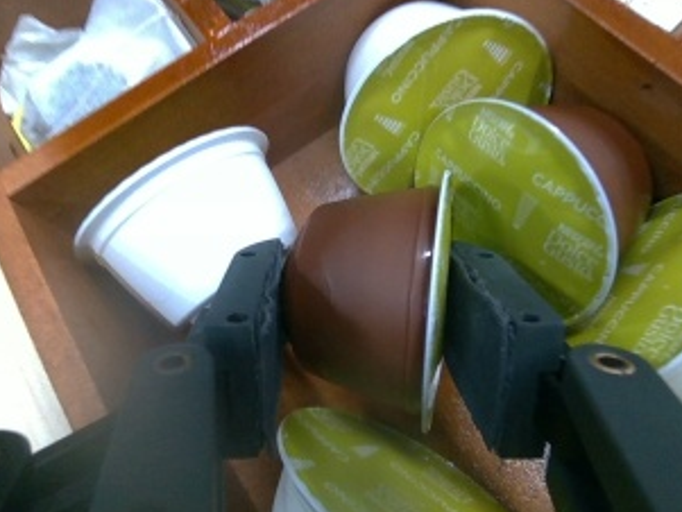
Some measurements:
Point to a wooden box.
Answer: [35, 223]
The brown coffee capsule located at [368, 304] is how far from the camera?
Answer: 3in
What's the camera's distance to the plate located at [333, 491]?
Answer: not in this picture
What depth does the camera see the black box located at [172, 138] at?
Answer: not in view
